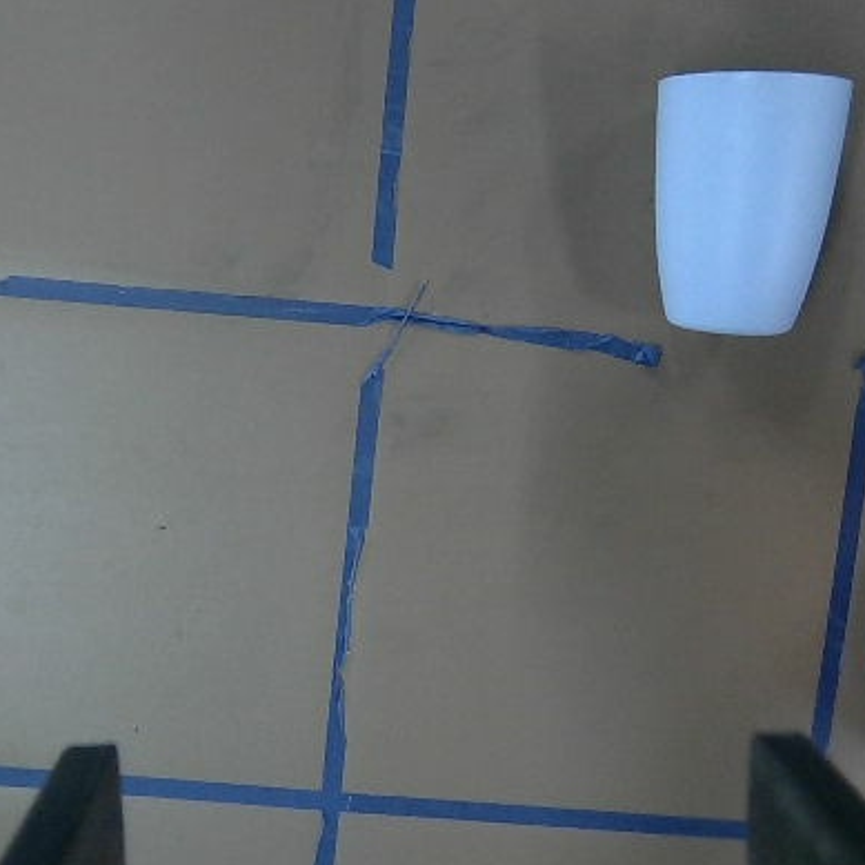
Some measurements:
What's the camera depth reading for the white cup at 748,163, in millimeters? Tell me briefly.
Measured from the camera, the white cup at 748,163 is 418 millimeters away.
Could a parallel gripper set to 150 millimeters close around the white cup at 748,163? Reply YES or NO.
YES
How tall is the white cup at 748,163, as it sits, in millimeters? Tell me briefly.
In this pose, the height of the white cup at 748,163 is 75 millimeters.
